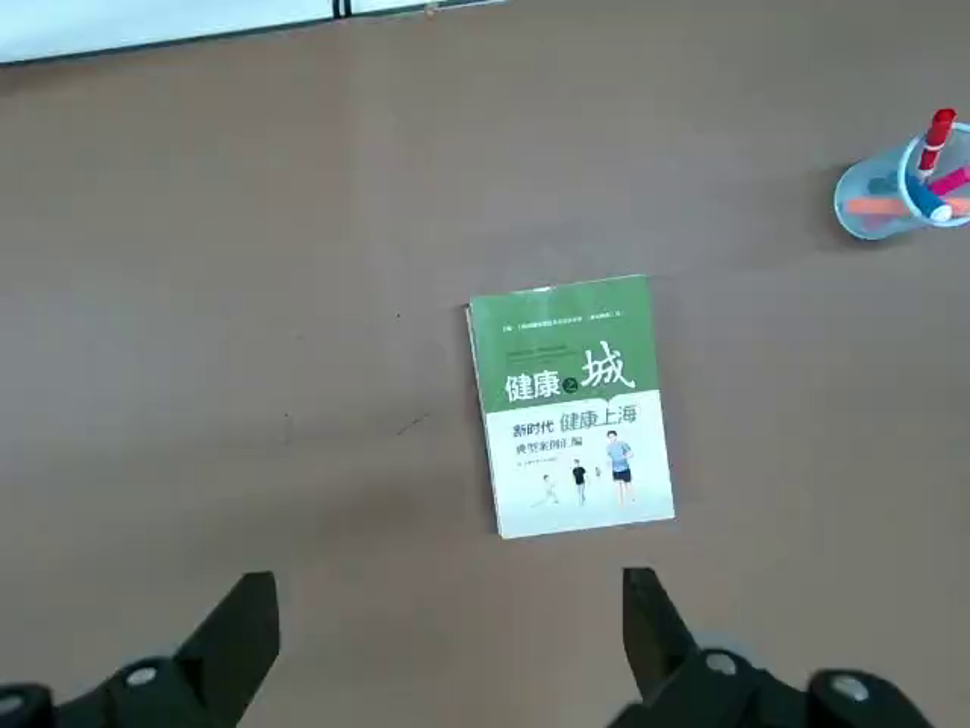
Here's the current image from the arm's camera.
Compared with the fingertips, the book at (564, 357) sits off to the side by 8.2 cm right.
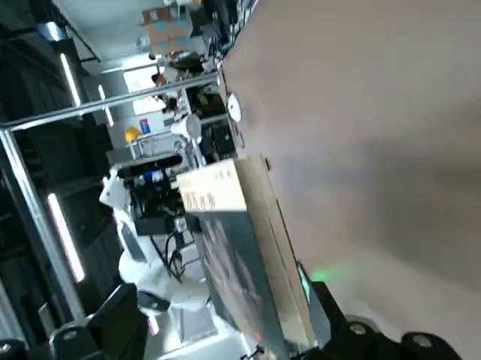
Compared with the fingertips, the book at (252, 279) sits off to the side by 1.9 cm right.
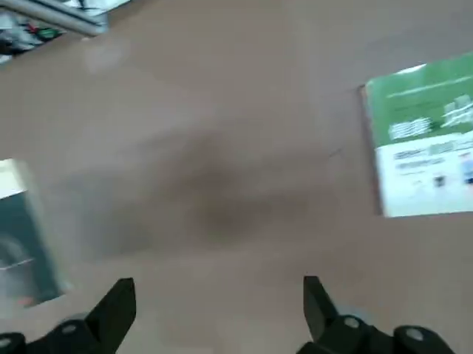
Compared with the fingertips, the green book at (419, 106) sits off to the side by 29.5 cm right.
